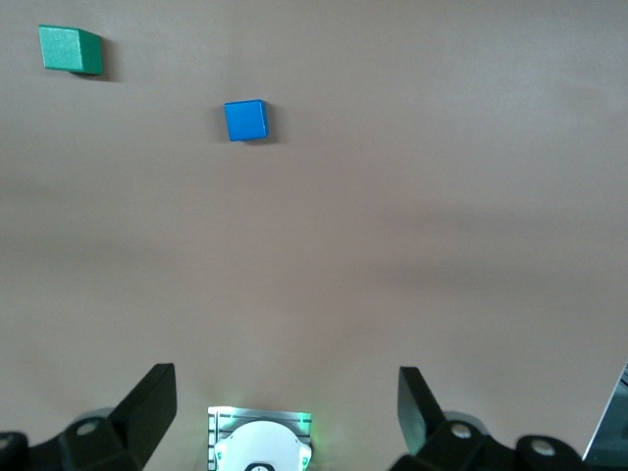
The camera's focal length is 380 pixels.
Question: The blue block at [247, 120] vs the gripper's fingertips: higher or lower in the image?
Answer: higher

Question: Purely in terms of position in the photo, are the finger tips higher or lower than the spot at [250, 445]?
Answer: higher

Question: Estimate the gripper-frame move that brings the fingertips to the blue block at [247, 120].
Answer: left by 7.7 cm / up by 17.4 cm / forward by 36.4 cm

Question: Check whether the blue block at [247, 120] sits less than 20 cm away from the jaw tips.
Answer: no

